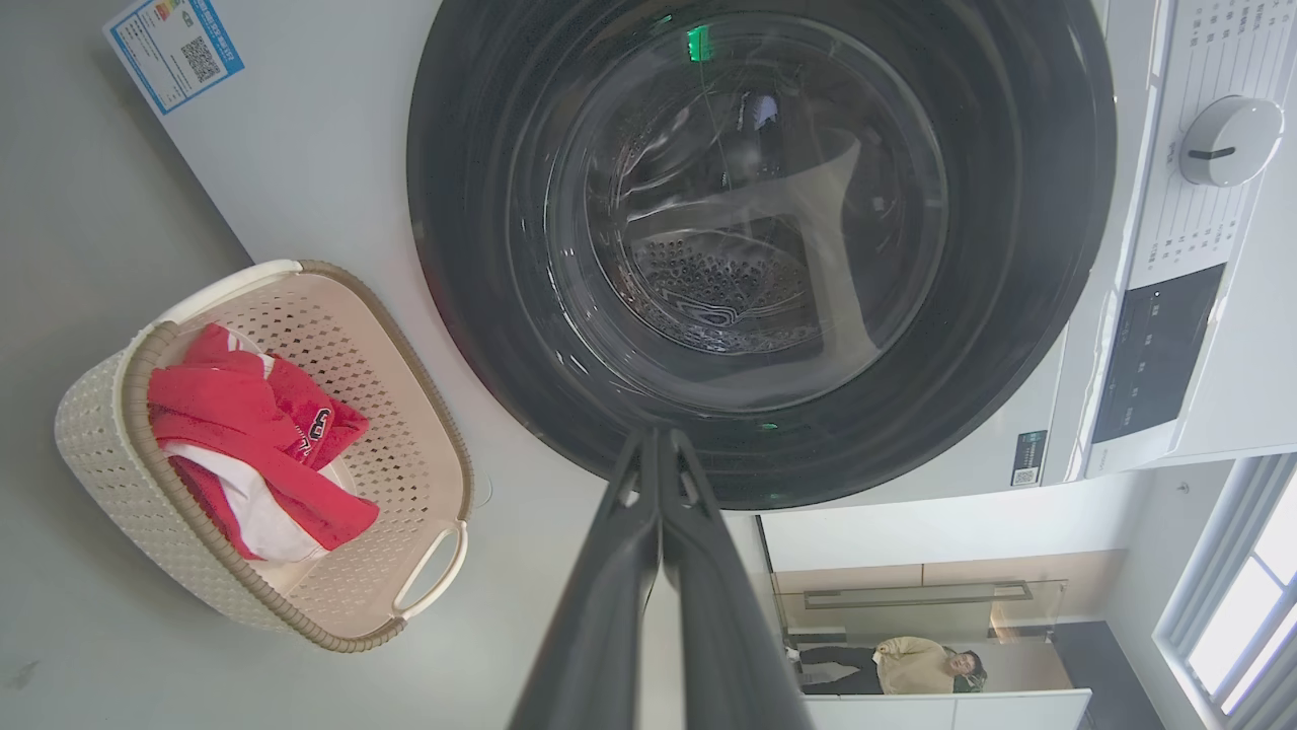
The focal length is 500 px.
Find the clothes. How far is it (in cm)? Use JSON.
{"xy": [234, 416], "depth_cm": 30.9}
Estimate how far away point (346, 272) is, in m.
0.389
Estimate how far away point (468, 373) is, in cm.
44.8
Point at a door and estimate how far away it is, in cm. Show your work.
Pixel: (1013, 305)
Endpoints: (418, 254), (1094, 254)
Apparent size = 1094 - 418 = 676 px
Physical size ~ 43.5 cm
Distance from the camera = focal length * physical size / apparent size = 500 * 43.5 / 676 = 32.2 cm
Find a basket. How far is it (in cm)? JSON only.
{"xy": [102, 426], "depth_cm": 23.3}
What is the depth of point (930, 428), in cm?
37.7
